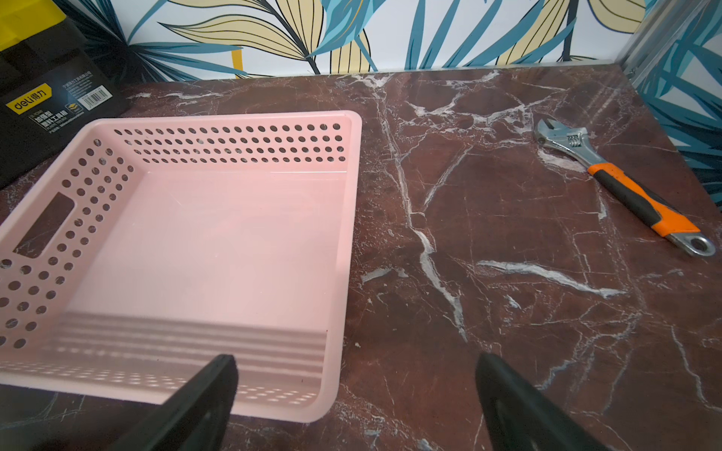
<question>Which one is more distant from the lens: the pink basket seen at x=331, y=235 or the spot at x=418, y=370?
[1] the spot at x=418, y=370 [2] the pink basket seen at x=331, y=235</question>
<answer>[2]</answer>
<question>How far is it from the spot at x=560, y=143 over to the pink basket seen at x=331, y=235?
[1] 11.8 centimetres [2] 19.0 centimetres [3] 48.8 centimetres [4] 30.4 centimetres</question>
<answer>[4]</answer>
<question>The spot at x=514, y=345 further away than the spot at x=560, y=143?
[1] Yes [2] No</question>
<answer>[2]</answer>
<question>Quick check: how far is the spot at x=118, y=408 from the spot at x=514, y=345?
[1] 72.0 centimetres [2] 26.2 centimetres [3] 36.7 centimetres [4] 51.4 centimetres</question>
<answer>[3]</answer>
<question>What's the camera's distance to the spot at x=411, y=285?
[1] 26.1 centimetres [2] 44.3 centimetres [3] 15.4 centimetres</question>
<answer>[1]</answer>
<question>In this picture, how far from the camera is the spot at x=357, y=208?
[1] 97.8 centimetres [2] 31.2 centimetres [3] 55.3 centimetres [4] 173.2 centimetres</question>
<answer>[2]</answer>
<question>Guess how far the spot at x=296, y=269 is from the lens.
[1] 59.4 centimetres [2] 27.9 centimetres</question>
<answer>[2]</answer>
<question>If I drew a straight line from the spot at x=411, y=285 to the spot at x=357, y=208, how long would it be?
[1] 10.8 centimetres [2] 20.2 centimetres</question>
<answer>[1]</answer>
